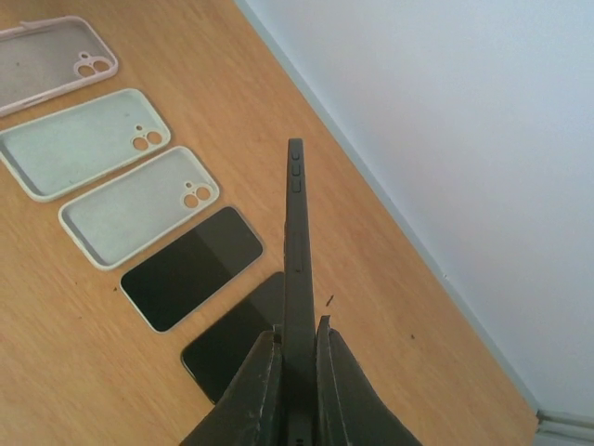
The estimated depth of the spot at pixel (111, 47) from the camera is sixteen inches.
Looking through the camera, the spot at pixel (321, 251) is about nineteen inches away.
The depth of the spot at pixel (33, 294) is twelve inches.
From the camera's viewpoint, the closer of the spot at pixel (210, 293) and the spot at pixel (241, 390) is the spot at pixel (241, 390).
